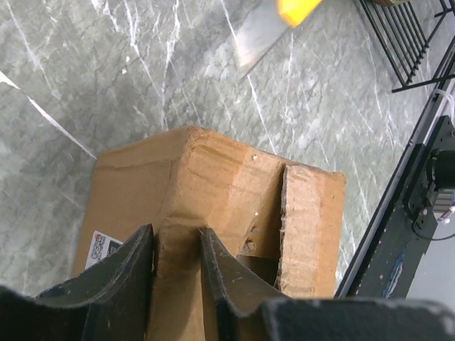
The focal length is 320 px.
If a robot mixed up left and right and fetched what it thought was the left one of the yellow utility knife at (279, 12) and the white label at (103, 245) in this image, which would it bring, the white label at (103, 245) or the yellow utility knife at (279, 12)?
the yellow utility knife
Viewing this photo on a small screen that starts at the top and scrolls down, which of the white label at (103, 245) or the yellow utility knife at (279, 12) comes into view last?
the white label
Which side of the yellow utility knife at (279, 12) needs a block so the white label at (103, 245) can't slide sideways into it, right or left, from the camera's view?
left
